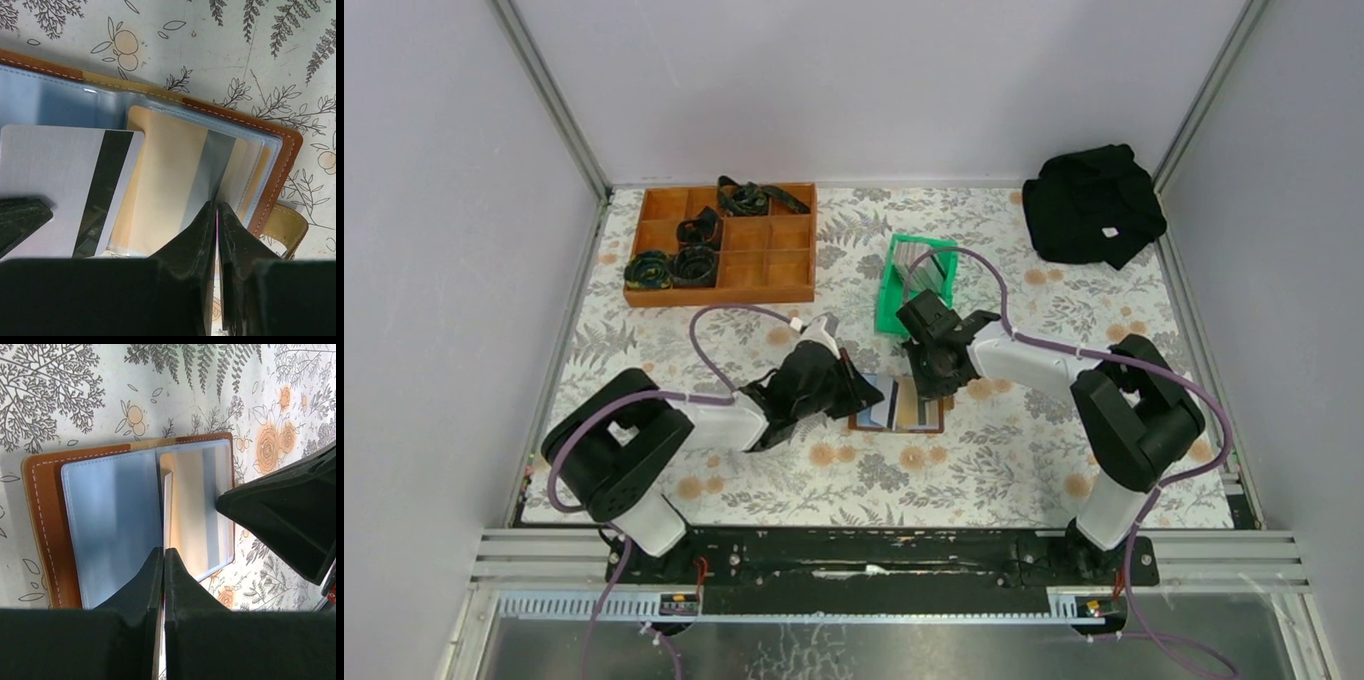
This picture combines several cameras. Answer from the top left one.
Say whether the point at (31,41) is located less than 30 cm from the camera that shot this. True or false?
true
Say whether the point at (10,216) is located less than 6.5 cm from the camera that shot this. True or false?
false
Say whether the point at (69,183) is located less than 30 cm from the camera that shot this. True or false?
true
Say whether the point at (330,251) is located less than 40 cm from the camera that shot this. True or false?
true
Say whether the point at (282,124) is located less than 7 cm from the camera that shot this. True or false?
false
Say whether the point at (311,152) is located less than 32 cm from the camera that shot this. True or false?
true
